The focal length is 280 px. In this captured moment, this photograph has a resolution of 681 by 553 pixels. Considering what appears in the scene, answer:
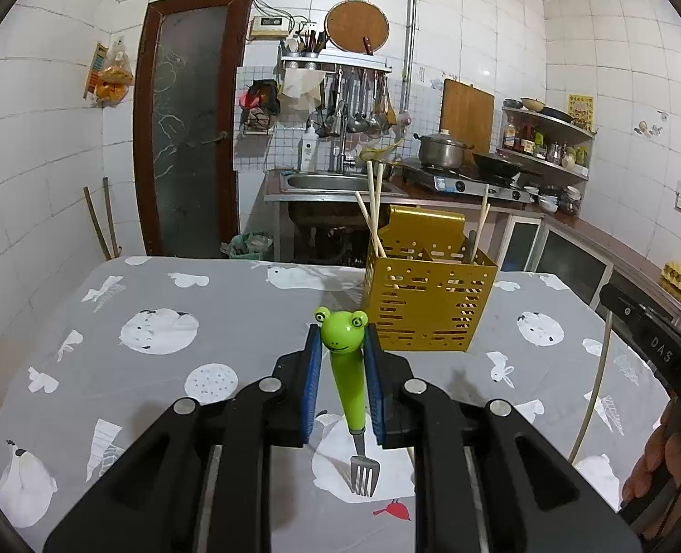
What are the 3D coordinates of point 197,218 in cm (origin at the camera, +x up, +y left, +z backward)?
(34.0, 85.3, -148.9)

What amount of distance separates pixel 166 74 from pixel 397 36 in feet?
4.370

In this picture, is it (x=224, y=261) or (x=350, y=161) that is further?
(x=350, y=161)

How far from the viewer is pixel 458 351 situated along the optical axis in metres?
0.350

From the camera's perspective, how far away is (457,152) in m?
1.202

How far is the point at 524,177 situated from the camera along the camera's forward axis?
1.717m

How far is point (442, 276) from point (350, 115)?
1321mm

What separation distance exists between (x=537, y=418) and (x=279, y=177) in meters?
1.260

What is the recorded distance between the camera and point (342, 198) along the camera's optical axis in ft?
3.300

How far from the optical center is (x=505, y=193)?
1261 mm

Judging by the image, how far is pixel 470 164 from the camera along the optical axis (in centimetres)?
153.7

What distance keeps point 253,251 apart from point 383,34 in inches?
55.67

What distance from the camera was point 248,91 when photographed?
45.41 inches

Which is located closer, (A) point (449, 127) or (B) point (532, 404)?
(B) point (532, 404)

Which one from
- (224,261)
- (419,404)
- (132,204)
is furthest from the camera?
(132,204)

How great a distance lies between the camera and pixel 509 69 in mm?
1339

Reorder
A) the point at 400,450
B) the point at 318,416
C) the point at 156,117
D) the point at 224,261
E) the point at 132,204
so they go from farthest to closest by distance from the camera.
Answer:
the point at 132,204
the point at 156,117
the point at 224,261
the point at 318,416
the point at 400,450

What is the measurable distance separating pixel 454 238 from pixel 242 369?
12.40 inches

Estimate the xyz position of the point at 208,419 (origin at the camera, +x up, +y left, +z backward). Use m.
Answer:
(-0.041, 0.037, -0.066)

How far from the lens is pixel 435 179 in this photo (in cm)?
114.5

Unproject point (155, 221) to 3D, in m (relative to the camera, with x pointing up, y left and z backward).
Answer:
(0.324, 1.127, -1.415)

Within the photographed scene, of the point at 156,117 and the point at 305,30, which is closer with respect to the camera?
the point at 305,30

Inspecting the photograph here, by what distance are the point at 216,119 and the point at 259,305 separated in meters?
1.326
